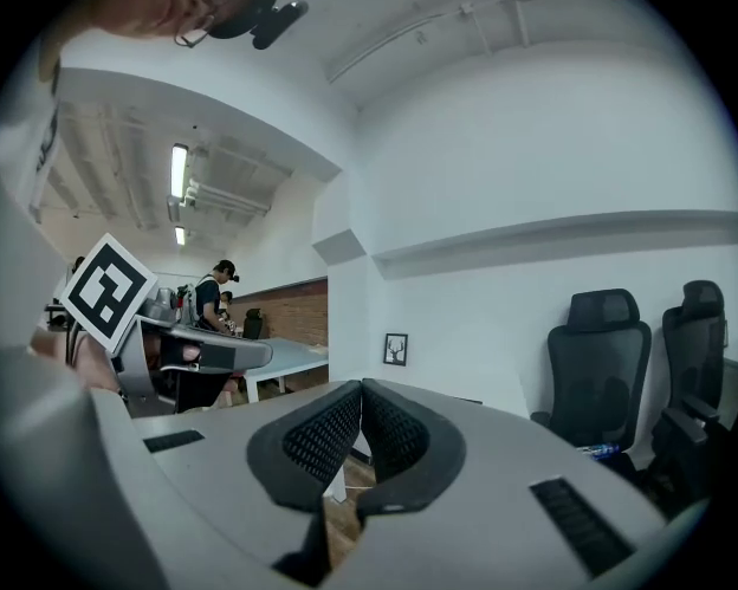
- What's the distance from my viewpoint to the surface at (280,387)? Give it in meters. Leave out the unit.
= 2.061
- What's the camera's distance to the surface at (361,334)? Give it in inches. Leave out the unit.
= 44.3
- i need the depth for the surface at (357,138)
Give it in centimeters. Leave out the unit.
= 131.2
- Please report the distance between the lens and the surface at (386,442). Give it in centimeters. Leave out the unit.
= 8.1
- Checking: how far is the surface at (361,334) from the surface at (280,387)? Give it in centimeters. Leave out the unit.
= 174.1
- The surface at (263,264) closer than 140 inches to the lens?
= Yes.
